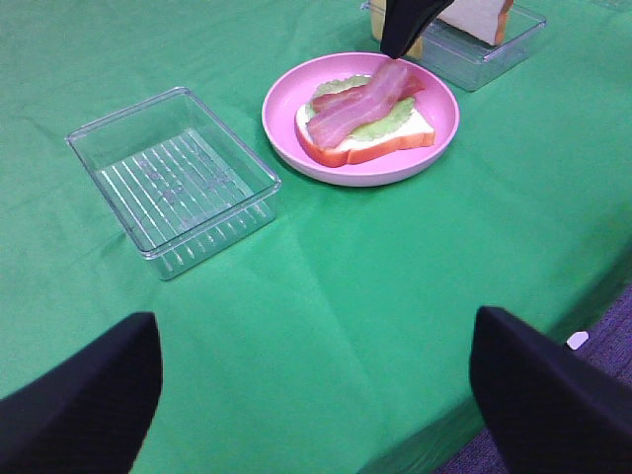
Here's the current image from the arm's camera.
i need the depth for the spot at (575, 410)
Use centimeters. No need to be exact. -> About 8 cm
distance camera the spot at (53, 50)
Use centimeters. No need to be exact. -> About 68 cm
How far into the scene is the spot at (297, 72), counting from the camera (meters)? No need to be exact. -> About 0.58 m
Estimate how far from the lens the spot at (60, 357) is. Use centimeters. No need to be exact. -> About 38 cm
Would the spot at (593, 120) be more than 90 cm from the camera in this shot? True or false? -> False
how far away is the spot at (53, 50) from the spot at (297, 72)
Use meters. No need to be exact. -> About 0.36 m
